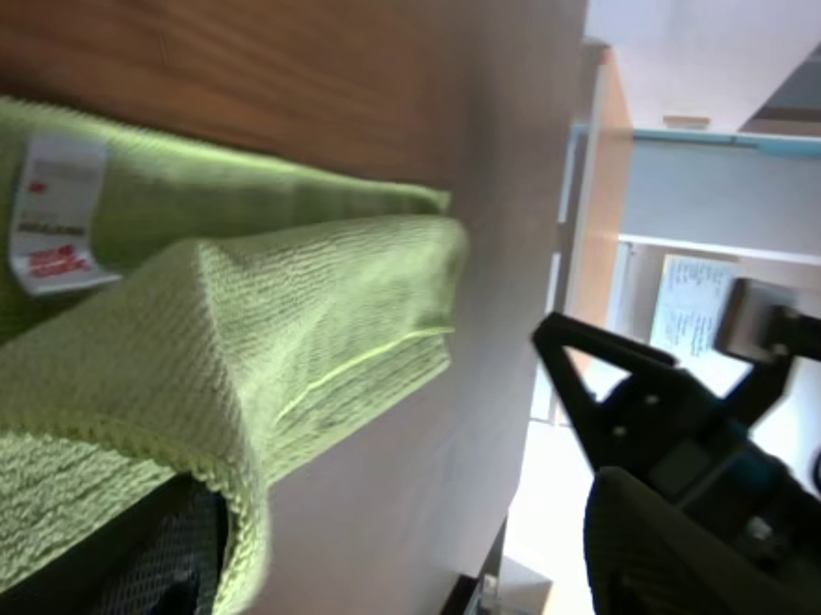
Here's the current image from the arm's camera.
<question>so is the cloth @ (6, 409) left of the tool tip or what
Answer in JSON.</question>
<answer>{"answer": true}</answer>
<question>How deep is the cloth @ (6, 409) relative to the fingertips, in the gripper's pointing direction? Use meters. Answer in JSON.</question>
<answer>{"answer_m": 0.007}</answer>
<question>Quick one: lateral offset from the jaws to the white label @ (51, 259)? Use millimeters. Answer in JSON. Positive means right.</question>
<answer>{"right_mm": -82}</answer>
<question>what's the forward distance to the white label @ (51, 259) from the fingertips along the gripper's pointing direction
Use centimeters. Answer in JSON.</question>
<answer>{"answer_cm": 5.9}</answer>
